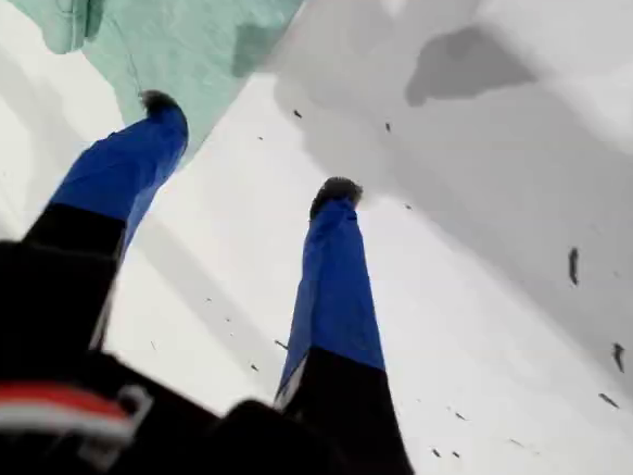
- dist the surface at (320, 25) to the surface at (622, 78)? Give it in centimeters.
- 9.6 cm
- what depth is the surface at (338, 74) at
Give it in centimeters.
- 19.1 cm
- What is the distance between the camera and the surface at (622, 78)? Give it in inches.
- 5.4 in
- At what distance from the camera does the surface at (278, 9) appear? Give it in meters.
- 0.195 m
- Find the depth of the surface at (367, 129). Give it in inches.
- 7.6 in
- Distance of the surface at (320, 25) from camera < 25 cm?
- Yep
